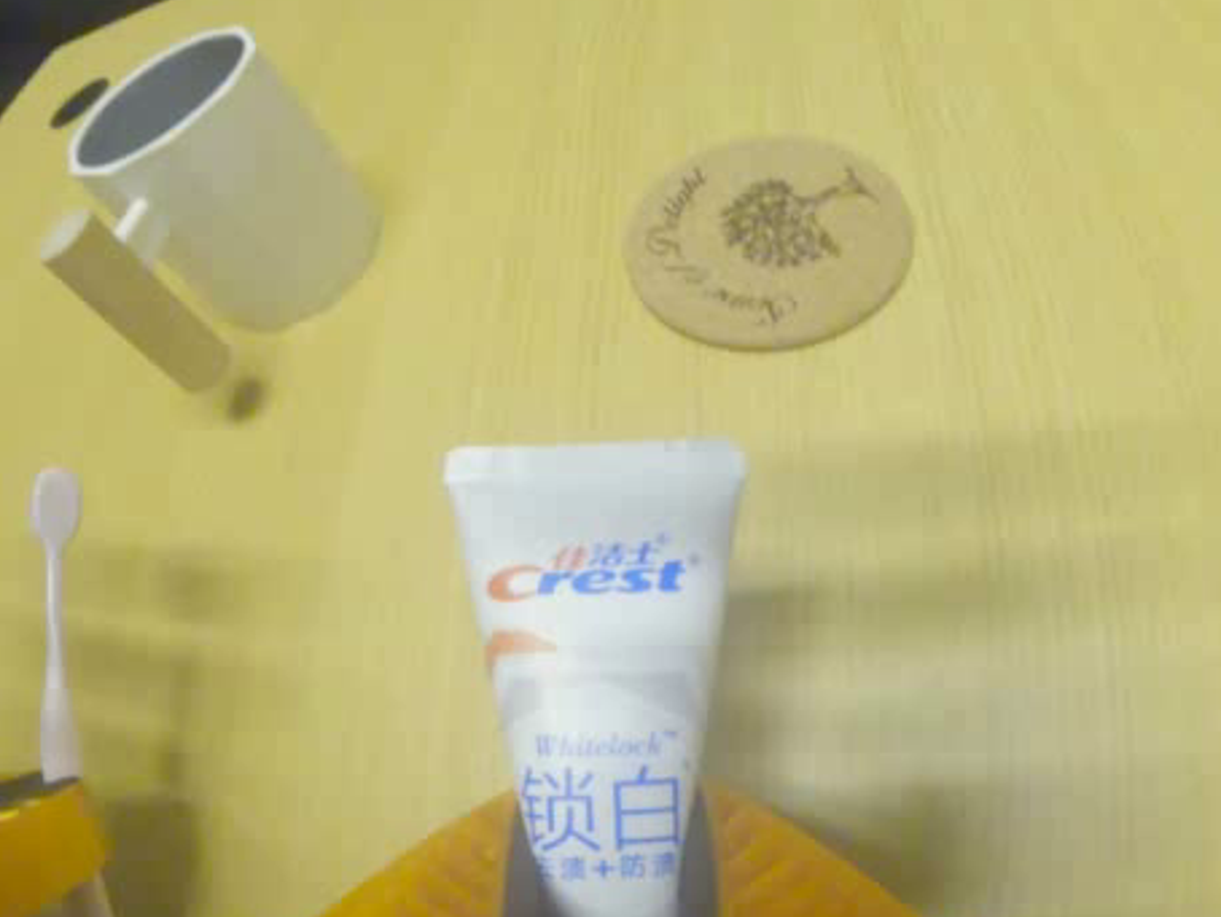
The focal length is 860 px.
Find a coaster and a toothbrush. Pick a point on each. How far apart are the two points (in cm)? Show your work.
Coaster: at (773, 224), depth ≈ 26.8 cm
Toothbrush: at (55, 506), depth ≈ 19.1 cm
Offset in the image plane ≈ 21.9 cm
Depth offset = 26.8 - 19.1 = 7.7 cm
Straight-line distance = sqrt(offset in the image plane^2 + depth offset^2) = sqrt(21.9^2 + 7.7^2) = 23.2 cm
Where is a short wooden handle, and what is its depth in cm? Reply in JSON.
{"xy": [103, 270], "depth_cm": 21.1}
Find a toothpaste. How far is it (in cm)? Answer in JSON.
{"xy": [593, 525], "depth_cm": 11.1}
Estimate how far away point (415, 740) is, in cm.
21.7
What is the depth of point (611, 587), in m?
0.110
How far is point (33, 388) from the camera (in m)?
0.346
